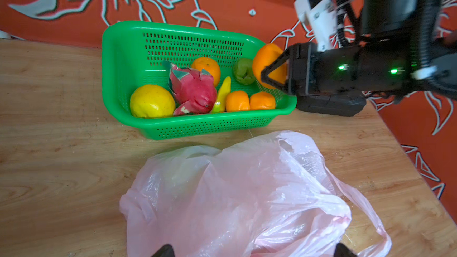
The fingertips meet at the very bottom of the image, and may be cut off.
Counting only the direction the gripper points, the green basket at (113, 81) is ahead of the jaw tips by 0.254 m.
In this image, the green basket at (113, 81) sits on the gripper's left.
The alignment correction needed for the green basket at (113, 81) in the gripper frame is 0.229 m to the left and 0.053 m up.
